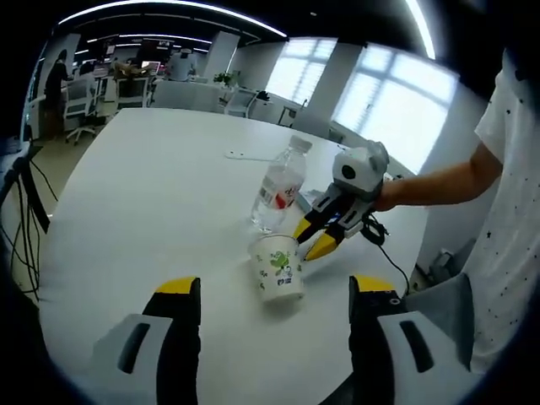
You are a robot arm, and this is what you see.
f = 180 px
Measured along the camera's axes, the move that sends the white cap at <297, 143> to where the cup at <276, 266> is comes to 1.2 in left, 6.2 in down and 1.5 in back.
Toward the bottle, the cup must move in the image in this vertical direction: up.
